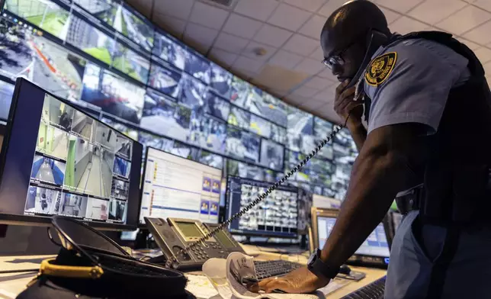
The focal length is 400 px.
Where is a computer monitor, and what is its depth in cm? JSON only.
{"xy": [179, 188], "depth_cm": 195.8}
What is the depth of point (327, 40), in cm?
137.7
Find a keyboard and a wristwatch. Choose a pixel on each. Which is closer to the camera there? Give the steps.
Keyboard: at (274, 268), depth ≈ 149.1 cm
Wristwatch: at (321, 267), depth ≈ 100.9 cm
Comparison: 100.9 < 149.1
Closer to the camera: wristwatch
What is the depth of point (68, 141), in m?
1.32
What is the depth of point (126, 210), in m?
1.66
